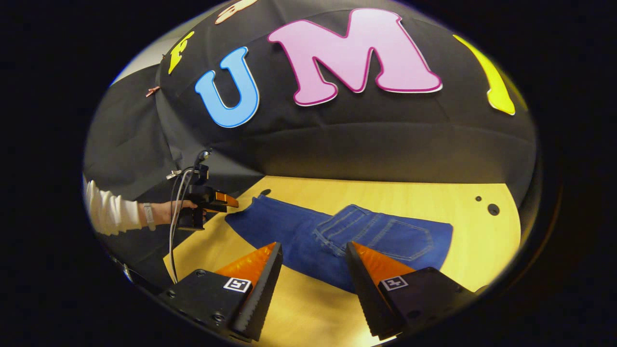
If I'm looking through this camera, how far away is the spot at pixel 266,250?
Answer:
Maybe 5.1 inches.
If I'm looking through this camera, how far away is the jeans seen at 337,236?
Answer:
Maybe 13.7 inches.
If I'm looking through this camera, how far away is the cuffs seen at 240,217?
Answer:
Maybe 19.8 inches.
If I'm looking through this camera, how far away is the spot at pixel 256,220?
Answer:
Maybe 18.7 inches.
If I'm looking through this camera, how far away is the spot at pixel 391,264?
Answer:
Maybe 3.6 inches.
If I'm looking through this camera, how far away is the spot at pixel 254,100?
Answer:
Maybe 15.7 inches.
